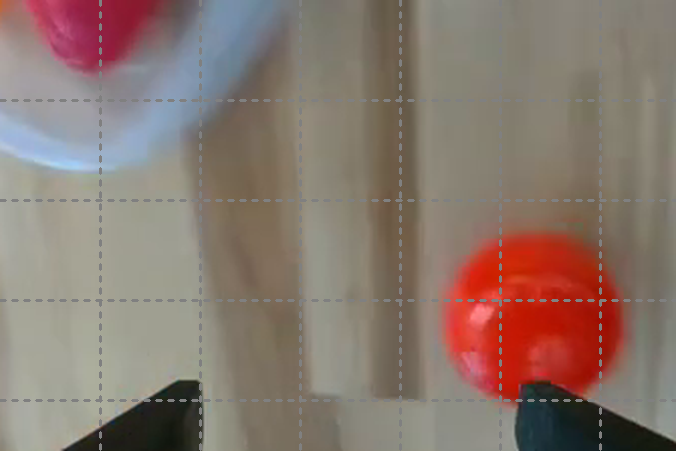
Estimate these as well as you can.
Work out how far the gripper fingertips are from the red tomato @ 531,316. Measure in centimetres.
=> 9.9 cm.
